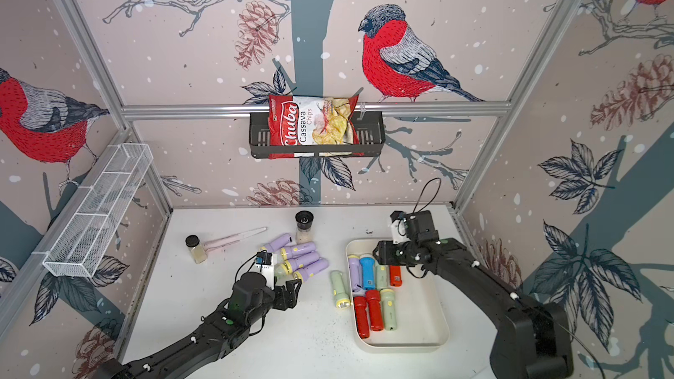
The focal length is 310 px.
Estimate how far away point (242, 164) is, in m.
1.128
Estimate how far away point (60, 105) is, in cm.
74.3
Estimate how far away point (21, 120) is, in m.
0.639
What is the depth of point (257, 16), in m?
0.792
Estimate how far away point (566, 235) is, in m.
0.763
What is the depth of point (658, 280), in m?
0.570
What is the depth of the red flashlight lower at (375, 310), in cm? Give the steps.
Opposite edges: (373, 290), (377, 331)
Actual span ~ 12.3 cm
Apparent span = sqrt((377 - 373)**2 + (331 - 290)**2) = 41 px
Depth = focal length * actual span / apparent span = 310 * 12.3 / 41 = 93.0 cm
